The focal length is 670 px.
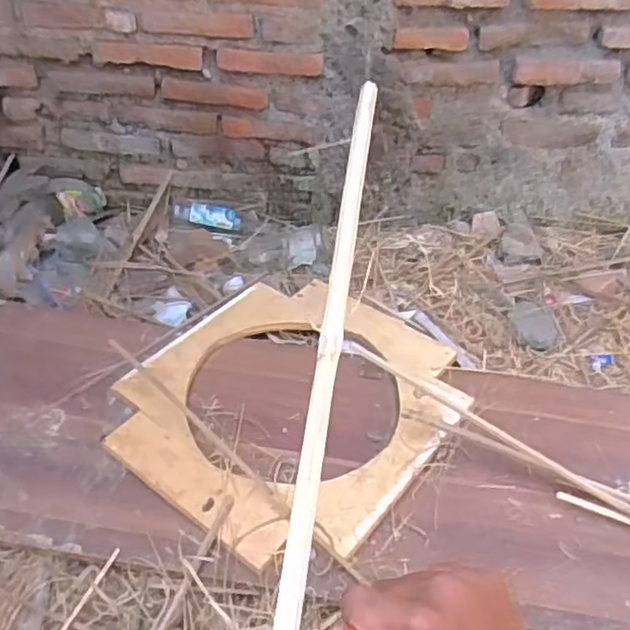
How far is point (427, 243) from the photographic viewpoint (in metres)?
1.397

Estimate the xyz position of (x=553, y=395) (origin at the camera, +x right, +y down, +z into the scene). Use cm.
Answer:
(37.7, 12.7, 106.0)

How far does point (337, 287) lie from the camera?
44.8 cm

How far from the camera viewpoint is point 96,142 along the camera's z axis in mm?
1410

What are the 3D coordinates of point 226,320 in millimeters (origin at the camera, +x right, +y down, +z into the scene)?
(-153, 10, 1164)

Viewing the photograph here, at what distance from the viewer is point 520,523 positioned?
0.893 m

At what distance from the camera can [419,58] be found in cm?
127.6

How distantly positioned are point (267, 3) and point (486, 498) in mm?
922

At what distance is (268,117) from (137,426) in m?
0.681

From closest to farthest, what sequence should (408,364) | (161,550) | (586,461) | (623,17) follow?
(161,550) → (586,461) → (408,364) → (623,17)

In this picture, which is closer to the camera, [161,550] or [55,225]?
[161,550]

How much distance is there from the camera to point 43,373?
1.064 m

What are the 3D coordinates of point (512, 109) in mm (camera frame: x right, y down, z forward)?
(399, -415, 1357)

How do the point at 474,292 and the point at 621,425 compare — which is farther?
the point at 474,292

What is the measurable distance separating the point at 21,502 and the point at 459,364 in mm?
694

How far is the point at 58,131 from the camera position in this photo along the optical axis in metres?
1.404

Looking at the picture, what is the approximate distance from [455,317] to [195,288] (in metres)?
0.492

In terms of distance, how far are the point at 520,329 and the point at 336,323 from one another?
2.766 feet

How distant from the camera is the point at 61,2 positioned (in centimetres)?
124.3

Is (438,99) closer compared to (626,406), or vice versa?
(626,406)

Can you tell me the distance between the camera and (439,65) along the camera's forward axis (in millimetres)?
1285

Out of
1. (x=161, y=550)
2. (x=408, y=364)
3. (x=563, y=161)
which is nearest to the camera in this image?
(x=161, y=550)

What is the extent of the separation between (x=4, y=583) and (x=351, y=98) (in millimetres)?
987
